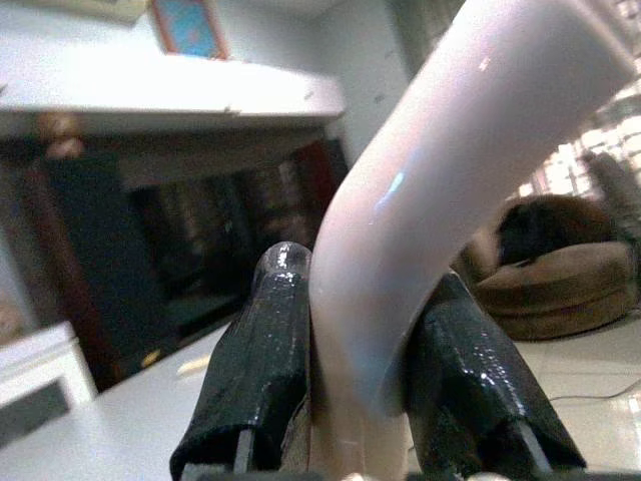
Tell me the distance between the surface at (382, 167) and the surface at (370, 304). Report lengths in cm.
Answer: I get 2.1 cm.
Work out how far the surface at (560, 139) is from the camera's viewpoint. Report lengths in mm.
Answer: Approximately 65 mm.
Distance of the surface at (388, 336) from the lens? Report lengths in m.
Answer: It's 0.065 m away.
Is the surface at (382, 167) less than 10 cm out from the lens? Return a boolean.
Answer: true
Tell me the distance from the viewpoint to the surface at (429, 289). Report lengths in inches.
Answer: 2.5 in, roughly.
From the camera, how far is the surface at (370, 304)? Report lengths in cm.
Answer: Approximately 6.3 cm.
